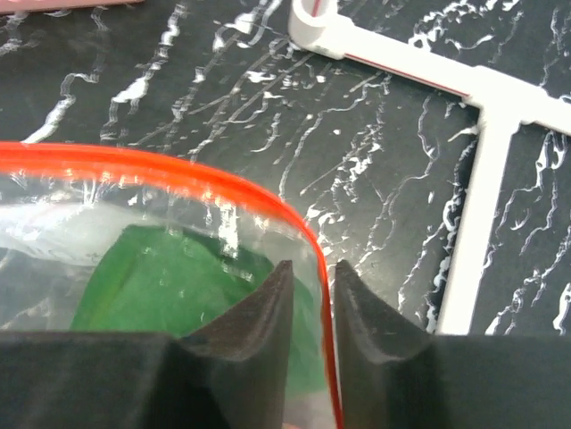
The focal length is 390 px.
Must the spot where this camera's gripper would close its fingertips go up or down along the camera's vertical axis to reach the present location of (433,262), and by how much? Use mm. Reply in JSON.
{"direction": "down", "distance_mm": 23}

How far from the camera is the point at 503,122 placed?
12.80 inches

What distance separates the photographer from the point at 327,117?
13.22 inches

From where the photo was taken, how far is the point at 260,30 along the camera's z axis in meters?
0.336

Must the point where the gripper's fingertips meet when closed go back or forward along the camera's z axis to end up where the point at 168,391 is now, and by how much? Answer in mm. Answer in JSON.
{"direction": "back", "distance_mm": 117}

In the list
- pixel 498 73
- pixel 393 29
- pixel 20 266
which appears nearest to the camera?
pixel 20 266

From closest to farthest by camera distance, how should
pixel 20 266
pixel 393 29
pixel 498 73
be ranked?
pixel 20 266
pixel 498 73
pixel 393 29

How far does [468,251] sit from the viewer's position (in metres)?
0.316

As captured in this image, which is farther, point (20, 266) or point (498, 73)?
point (498, 73)

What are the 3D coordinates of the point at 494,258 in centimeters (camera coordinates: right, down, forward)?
(19.3, 4.1, 34.1)

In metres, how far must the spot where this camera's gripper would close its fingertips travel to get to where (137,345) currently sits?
0.116

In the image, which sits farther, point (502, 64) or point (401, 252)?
point (502, 64)

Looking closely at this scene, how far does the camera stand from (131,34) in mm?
325

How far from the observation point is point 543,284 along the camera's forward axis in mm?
344

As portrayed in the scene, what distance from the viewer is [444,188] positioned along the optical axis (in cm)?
34.2

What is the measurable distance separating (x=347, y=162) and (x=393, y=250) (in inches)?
3.42

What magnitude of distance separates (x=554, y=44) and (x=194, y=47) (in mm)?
351

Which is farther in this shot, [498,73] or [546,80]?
[546,80]

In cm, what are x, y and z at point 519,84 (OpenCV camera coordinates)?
(20.7, -11.5, 32.5)

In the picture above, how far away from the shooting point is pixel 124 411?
0.031m

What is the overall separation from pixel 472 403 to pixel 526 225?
0.384m

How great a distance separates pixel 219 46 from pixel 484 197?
260 millimetres

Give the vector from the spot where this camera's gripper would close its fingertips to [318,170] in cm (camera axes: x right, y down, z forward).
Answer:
(2.5, -5.7, 18.2)

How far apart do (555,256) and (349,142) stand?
0.746 feet

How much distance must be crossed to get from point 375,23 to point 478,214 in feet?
0.641

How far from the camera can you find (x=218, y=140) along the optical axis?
32.4 centimetres

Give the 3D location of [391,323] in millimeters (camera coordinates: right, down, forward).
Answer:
(24, 25, 86)
